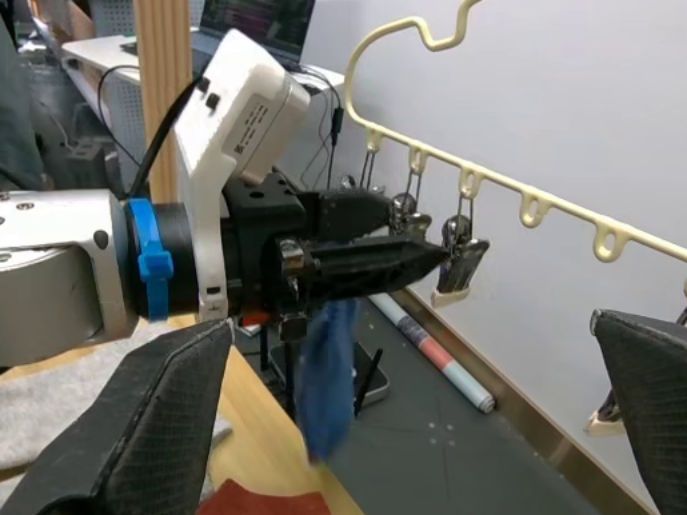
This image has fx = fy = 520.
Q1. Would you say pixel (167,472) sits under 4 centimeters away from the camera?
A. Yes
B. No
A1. B

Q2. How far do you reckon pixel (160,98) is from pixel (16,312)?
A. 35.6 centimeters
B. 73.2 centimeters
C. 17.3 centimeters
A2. A

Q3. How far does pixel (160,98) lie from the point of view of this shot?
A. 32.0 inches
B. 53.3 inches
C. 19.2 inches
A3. C

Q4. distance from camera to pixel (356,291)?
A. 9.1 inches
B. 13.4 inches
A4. A

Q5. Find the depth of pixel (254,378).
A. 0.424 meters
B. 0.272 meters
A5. A

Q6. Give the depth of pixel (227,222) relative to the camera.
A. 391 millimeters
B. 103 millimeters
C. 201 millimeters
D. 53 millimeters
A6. C

